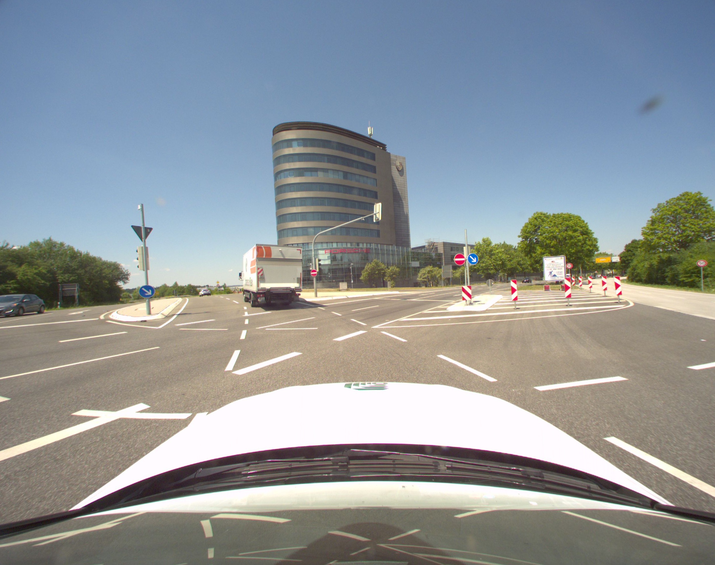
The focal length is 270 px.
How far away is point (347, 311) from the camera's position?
14.2 metres

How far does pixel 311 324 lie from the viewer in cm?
996

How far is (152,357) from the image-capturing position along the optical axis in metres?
5.93

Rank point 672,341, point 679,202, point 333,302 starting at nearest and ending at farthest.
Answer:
point 672,341 < point 333,302 < point 679,202

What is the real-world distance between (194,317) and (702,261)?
135 ft

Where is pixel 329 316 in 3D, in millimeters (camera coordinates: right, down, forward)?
(-1491, 1599, 12222)

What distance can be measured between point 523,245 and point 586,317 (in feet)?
154

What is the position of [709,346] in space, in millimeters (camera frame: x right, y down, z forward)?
(7243, 1342, 5591)

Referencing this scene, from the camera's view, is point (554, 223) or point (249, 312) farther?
point (554, 223)

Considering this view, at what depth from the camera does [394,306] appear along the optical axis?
53.7ft

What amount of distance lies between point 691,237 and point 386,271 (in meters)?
42.5

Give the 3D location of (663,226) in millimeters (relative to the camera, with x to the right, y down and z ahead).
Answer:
(40987, -7369, 36401)

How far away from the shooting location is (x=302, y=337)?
25.0ft

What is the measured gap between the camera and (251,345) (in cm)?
675

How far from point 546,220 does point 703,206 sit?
17686 millimetres

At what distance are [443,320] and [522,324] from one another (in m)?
2.64

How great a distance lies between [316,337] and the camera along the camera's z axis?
772 centimetres

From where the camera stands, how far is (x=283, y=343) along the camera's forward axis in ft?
22.6

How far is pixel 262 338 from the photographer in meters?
7.68

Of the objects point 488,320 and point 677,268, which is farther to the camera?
point 677,268

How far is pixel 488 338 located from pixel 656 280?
5477cm

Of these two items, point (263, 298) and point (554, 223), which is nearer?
point (263, 298)

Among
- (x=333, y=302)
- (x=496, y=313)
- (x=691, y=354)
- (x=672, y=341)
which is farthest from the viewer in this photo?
(x=333, y=302)
